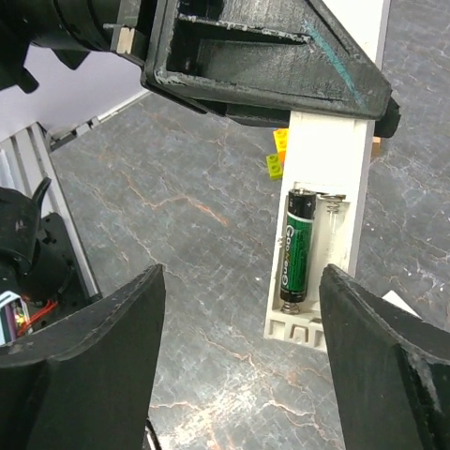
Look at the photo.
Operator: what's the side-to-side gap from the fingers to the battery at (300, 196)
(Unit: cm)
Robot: 2.0 cm right
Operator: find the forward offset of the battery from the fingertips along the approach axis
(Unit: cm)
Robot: 1.8 cm
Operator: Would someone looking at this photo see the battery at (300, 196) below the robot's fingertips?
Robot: no
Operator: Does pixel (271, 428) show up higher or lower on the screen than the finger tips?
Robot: lower
